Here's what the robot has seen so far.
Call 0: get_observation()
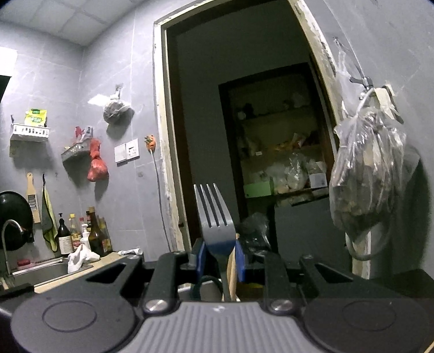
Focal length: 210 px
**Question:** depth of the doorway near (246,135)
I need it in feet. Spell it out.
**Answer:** seven feet

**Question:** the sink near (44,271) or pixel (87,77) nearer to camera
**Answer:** the sink near (44,271)

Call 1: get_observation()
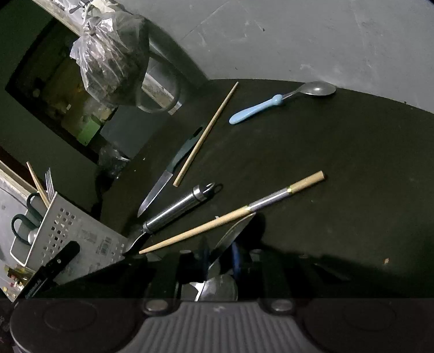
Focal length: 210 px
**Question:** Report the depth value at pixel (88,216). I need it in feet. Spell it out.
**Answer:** one foot

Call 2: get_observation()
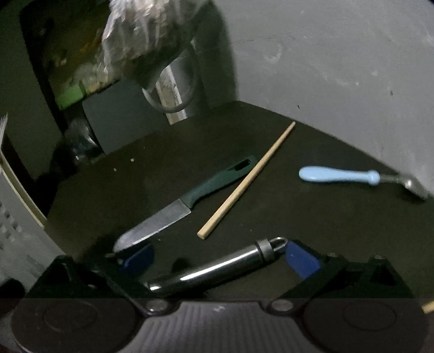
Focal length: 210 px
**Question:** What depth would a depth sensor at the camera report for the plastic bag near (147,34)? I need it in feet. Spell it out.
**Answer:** one foot

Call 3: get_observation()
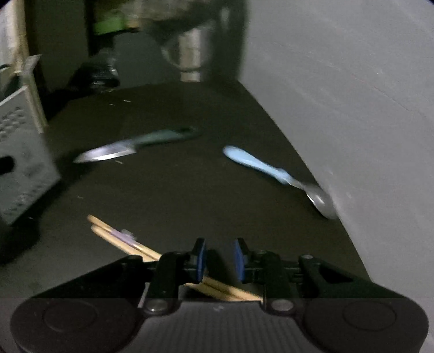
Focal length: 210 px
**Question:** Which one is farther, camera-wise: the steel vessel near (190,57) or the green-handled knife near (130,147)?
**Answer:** the steel vessel

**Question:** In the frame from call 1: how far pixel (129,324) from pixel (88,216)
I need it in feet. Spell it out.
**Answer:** one foot

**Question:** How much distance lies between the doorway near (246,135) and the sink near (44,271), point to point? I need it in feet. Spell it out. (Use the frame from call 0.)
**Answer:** seven feet

